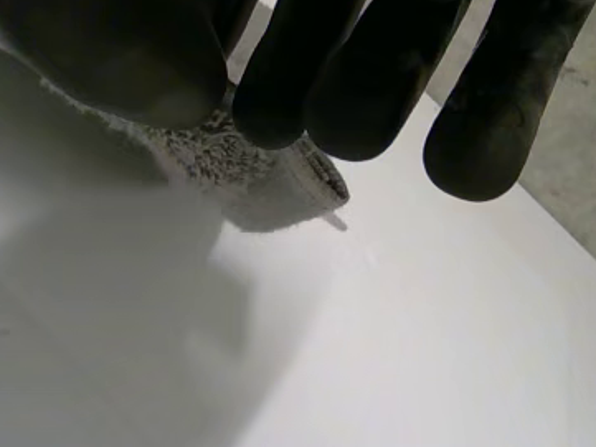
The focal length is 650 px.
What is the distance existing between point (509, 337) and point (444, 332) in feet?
0.241

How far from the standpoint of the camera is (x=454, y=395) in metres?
0.317

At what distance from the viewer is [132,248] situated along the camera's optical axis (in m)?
0.228

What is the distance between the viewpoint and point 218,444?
0.672 ft

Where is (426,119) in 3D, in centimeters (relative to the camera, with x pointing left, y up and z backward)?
(-11.6, 9.5, -59.4)

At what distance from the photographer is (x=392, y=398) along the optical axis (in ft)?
0.923

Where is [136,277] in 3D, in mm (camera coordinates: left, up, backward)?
(55, -19, -222)

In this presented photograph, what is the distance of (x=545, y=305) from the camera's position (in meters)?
0.479

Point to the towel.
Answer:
[223,154]

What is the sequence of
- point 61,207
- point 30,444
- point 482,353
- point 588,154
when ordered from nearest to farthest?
point 30,444
point 61,207
point 482,353
point 588,154

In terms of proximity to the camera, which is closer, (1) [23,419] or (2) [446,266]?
(1) [23,419]

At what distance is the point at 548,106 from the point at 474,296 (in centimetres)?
30.5

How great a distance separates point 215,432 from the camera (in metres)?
0.207

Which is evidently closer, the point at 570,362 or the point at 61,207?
the point at 61,207

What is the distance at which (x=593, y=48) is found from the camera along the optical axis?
0.598m

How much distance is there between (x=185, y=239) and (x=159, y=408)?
0.072 m

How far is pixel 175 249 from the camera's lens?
24.3cm

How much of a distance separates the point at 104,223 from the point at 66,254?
0.023 meters
